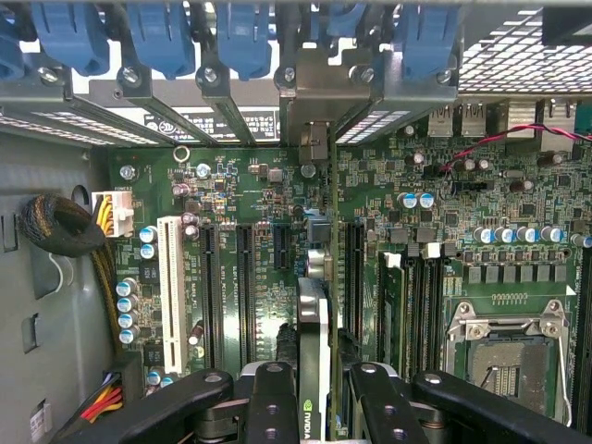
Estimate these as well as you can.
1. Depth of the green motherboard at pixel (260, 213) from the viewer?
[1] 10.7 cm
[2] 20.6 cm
2
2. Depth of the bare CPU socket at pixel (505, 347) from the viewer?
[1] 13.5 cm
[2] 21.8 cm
2
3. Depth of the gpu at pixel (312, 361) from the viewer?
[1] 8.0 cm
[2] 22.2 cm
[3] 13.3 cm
3
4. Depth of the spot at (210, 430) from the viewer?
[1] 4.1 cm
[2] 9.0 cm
2
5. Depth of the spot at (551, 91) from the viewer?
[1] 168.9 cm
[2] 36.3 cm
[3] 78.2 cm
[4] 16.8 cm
4
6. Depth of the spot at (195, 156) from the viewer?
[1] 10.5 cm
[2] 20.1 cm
2
